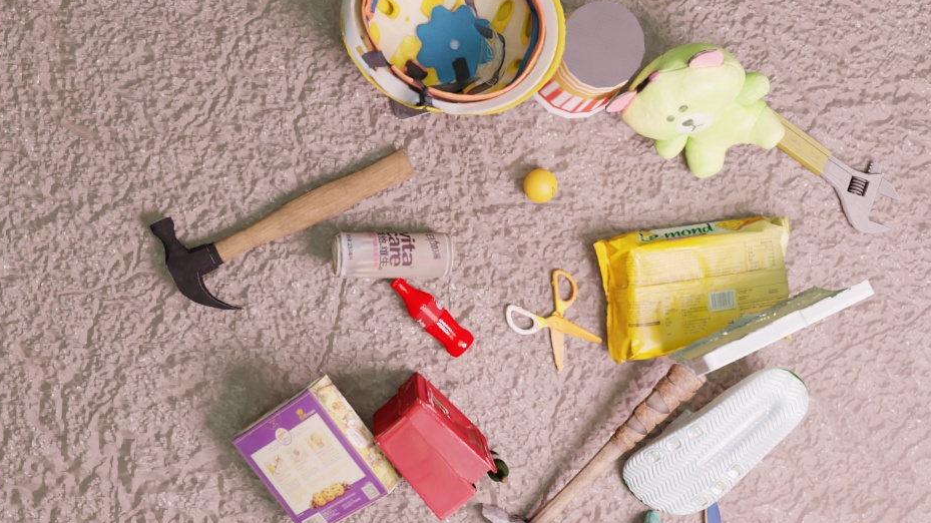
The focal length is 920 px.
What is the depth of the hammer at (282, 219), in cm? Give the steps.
Edge pixels: (162, 244), (413, 171)
Real span across the view ≈ 30.6 cm
Apparent span = √((413 − 162)² + (244 − 171)²) = 261 px
Distance = focal length × real span / apparent span = 920 × 30.6 / 261 = 107.9 cm
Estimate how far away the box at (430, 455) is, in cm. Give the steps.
Edge pixels: (382, 405), (473, 496)
Real span across the view ≈ 14.6 cm
Apparent span = √((473 − 382)² + (496 − 405)²) = 129 px
Distance = focal length × real span / apparent span = 920 × 14.6 / 129 = 104.1 cm
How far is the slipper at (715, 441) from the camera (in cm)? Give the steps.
Edge pixels: (643, 502), (797, 376)
Real span across the view ≈ 24.4 cm
Apparent span = √((797 − 643)² + (502 − 376)²) = 199 px
Distance = focal length × real span / apparent span = 920 × 24.4 / 199 = 112.8 cm
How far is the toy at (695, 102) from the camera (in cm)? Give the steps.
Edge pixels: (656, 57), (767, 149)
Real span across the view ≈ 16.6 cm
Apparent span = √((767 − 656)² + (149 − 57)²) = 144 px
Distance = focal length × real span / apparent span = 920 × 16.6 / 144 = 106.1 cm
